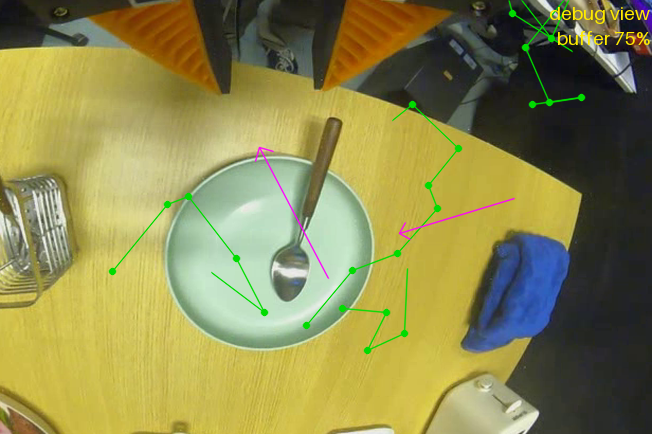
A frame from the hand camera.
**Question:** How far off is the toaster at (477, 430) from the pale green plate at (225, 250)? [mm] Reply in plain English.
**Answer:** Taking depth into account, the pale green plate at (225, 250) and the toaster at (477, 430) are 523 millimetres apart.

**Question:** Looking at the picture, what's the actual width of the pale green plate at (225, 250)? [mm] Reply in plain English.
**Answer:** The width of the pale green plate at (225, 250) is 209 millimetres.

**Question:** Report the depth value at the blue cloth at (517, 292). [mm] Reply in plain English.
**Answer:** The estimated depth of the blue cloth at (517, 292) from the camera is 392 millimetres.

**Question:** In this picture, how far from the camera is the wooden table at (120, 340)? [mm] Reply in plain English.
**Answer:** The distance from the camera to the wooden table at (120, 340) is 330 millimetres.

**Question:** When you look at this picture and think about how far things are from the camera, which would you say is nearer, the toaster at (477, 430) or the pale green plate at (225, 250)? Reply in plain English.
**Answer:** Between the toaster at (477, 430) and the pale green plate at (225, 250), the one more in the foreground is the pale green plate.

